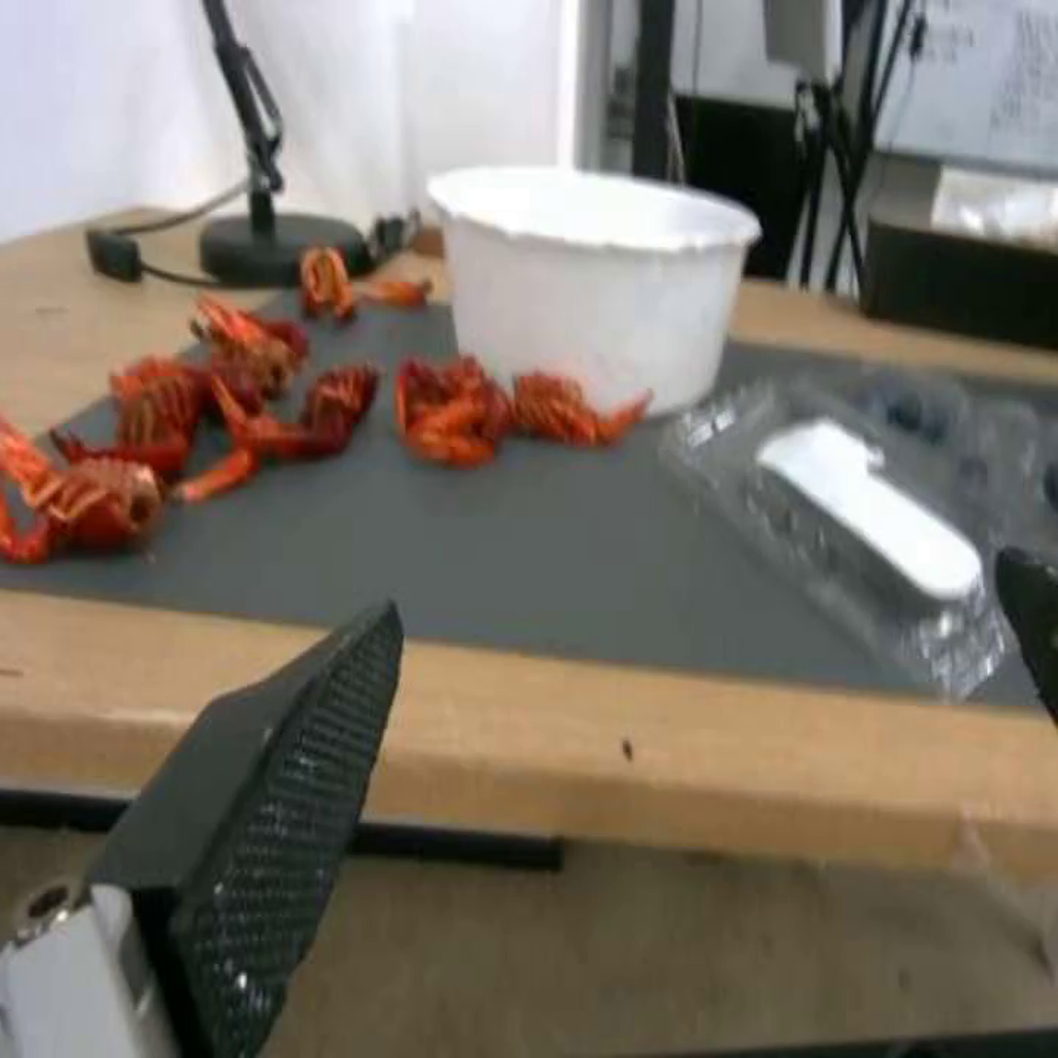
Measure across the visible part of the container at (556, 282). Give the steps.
Actual size ≈ 18.1 cm
Opposite edges: (446, 260), (729, 317)
Size in pixels = √((729 - 446)² + (317 - 260)²) = 289 px
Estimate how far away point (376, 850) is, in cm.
119.3
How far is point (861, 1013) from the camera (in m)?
1.099
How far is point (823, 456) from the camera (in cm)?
37.5
